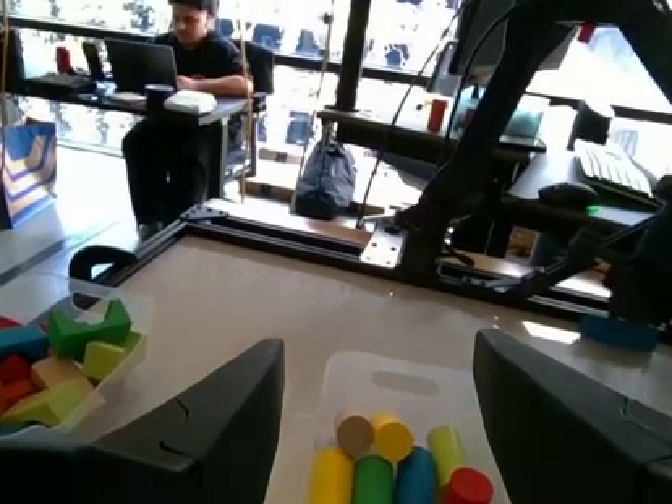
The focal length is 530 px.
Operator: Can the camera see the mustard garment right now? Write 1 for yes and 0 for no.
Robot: 0
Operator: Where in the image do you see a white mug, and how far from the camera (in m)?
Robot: The camera can't see the white mug from here.
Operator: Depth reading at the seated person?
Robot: I'd estimate 2.2 meters.
